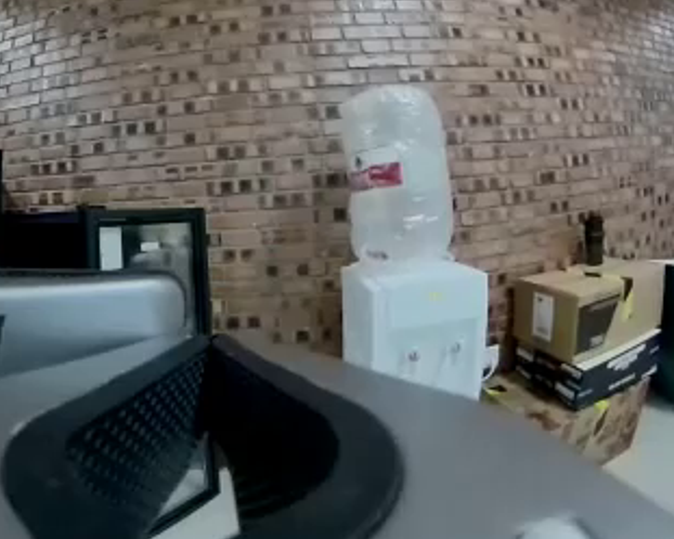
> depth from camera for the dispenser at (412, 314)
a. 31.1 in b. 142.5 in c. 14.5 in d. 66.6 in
a. 31.1 in
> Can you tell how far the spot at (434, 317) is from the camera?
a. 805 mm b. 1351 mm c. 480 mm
a. 805 mm
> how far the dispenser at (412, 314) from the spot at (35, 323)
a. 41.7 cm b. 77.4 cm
b. 77.4 cm
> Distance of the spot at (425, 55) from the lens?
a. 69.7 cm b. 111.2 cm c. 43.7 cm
b. 111.2 cm
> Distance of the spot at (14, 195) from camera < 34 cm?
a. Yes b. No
b. No
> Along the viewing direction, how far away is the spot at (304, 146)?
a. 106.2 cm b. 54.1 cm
a. 106.2 cm
